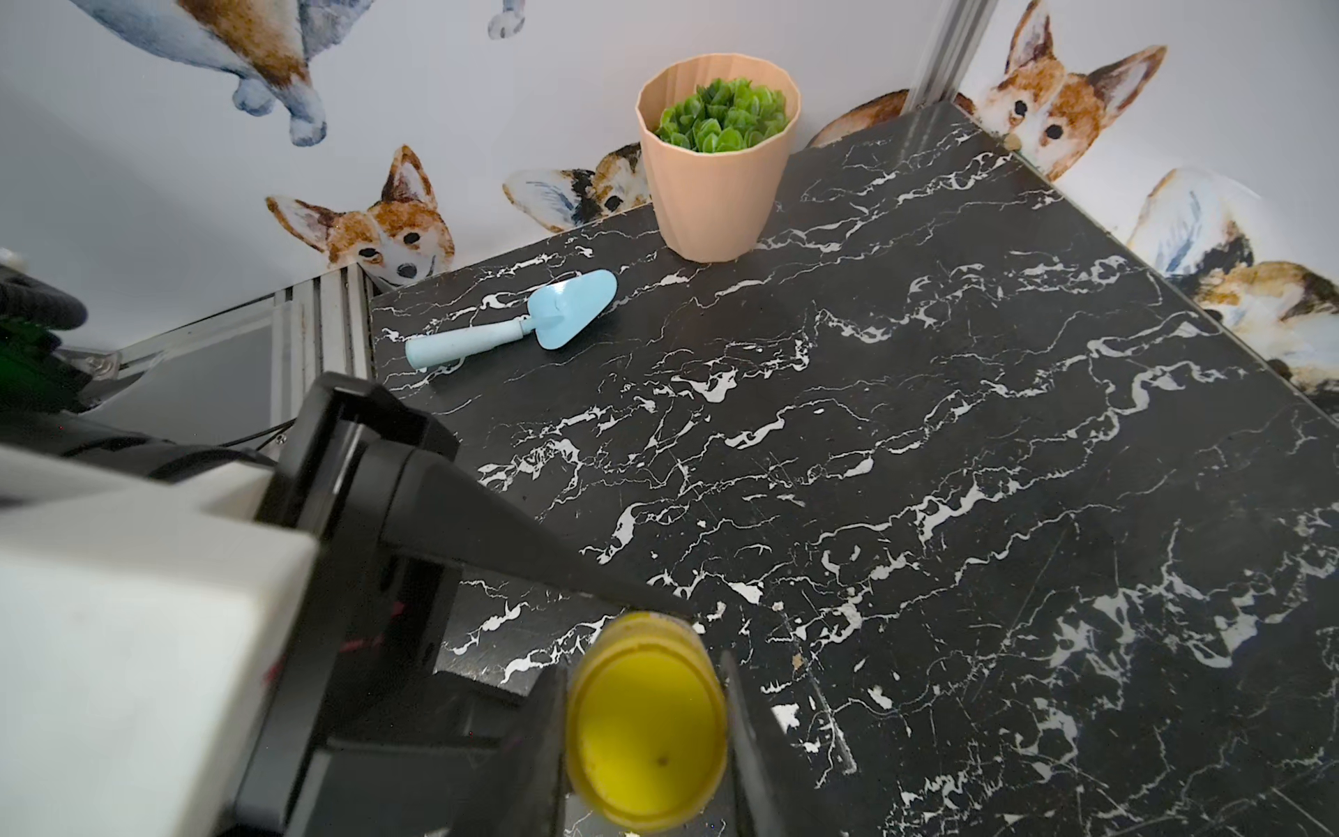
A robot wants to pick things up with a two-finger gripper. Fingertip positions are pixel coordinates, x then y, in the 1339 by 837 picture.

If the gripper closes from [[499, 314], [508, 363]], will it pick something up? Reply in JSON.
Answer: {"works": true}

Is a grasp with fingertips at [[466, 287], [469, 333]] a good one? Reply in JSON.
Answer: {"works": false, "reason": "misses"}

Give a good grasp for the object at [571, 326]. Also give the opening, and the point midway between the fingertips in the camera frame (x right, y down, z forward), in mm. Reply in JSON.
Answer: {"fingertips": [[513, 311], [515, 359]], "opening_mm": 53, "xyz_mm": [-128, -78, 442]}

